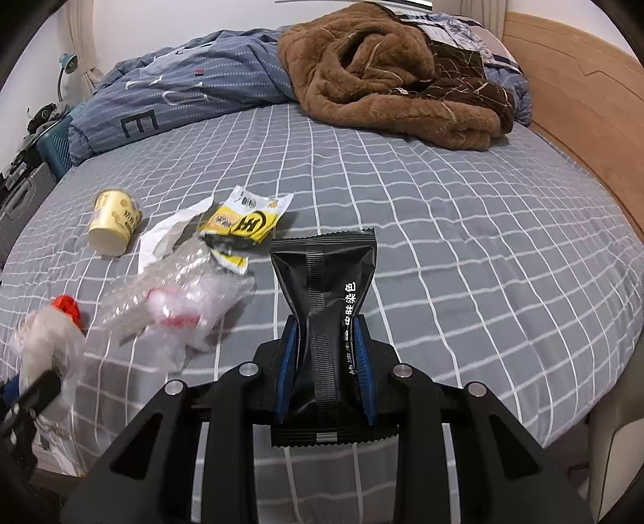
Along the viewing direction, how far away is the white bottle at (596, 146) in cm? No white bottle in view.
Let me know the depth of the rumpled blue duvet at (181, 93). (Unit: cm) 53.3
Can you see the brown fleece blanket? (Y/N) Y.
